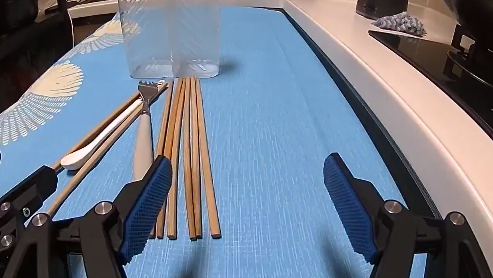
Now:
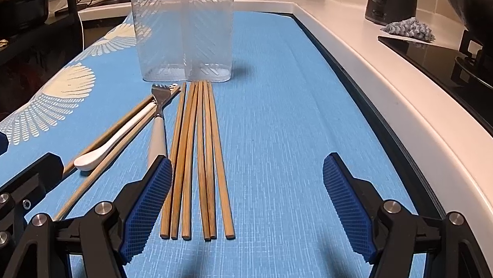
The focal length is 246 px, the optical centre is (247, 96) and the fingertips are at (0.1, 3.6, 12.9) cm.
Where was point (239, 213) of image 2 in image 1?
[225, 212]
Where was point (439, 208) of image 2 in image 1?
[432, 206]
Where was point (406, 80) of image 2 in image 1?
[397, 75]
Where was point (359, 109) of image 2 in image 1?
[349, 105]
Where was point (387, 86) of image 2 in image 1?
[378, 81]
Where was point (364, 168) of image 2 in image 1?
[354, 165]
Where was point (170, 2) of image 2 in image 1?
out of view
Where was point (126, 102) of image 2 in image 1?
[113, 100]
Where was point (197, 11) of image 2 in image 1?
[184, 7]
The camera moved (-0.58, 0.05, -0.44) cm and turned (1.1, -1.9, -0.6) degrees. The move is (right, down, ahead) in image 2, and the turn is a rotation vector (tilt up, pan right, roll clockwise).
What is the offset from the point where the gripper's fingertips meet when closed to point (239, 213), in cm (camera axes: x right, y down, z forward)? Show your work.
Match in image 1: (225, 212)
Lens distortion: too large to triangulate
Depth ≈ 17.2 cm
Right of the camera ≈ -0.6 cm
Down from the camera ≈ 8.9 cm
Offset = (right, down, depth) - fingertips = (-0.6, 8.9, 17.2) - (0.1, 3.6, 12.9) = (-0.7, 5.3, 4.3) cm
Is that point where the fingertips would close? no
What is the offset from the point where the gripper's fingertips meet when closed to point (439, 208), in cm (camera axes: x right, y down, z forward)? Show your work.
Match in image 1: (432, 206)
Lens distortion: too large to triangulate
Depth ≈ 14.2 cm
Right of the camera ≈ 16.2 cm
Down from the camera ≈ 9.4 cm
Offset = (right, down, depth) - fingertips = (16.2, 9.4, 14.2) - (0.1, 3.6, 12.9) = (16.1, 5.8, 1.3) cm
Is that point where the fingertips would close? no
